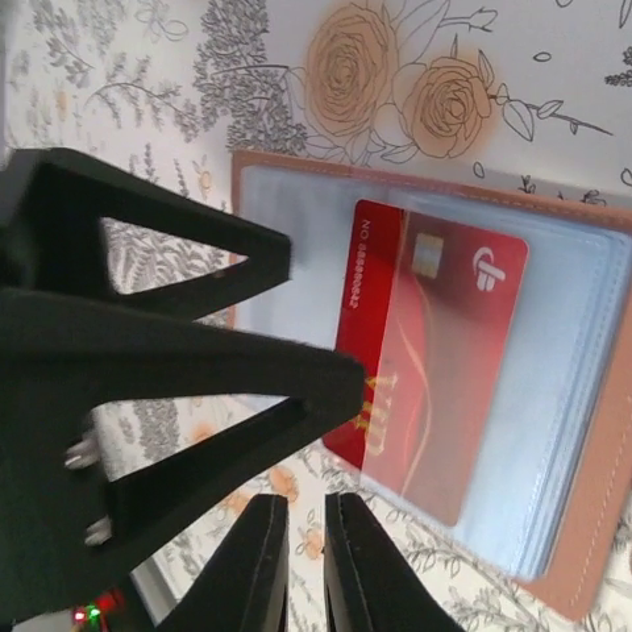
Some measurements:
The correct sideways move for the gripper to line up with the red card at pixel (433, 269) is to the right.
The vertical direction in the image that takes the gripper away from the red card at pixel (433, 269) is down.
